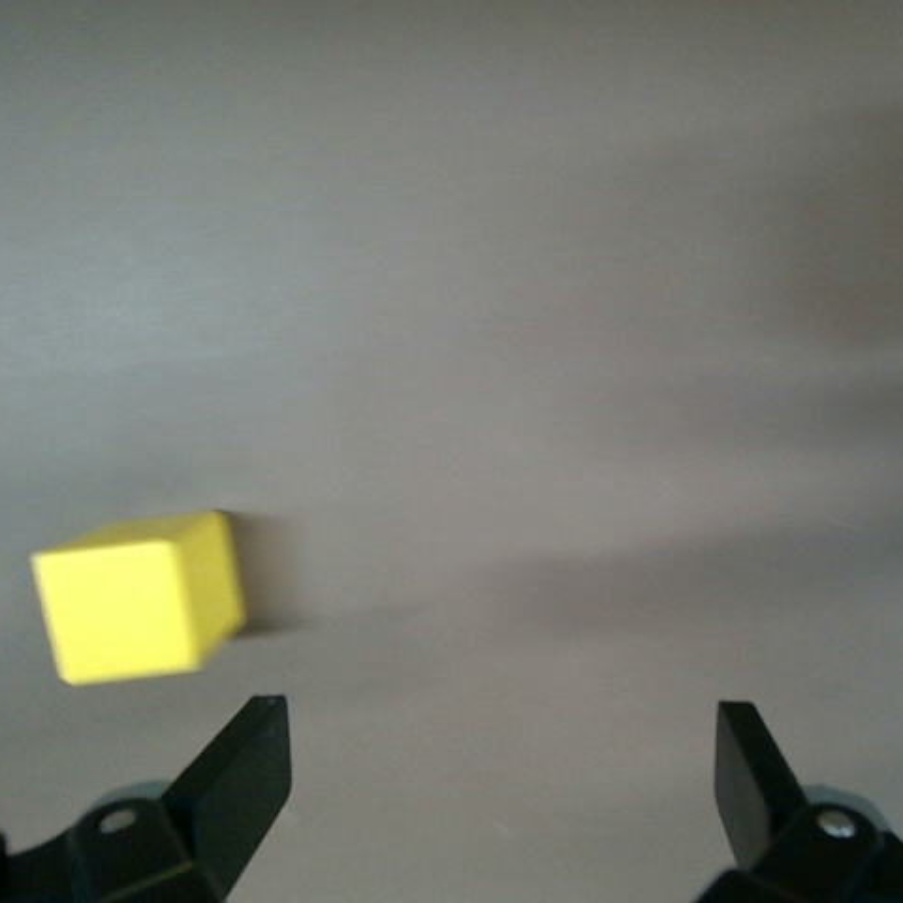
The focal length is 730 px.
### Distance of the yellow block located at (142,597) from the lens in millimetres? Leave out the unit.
257

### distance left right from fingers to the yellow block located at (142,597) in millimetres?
left by 136

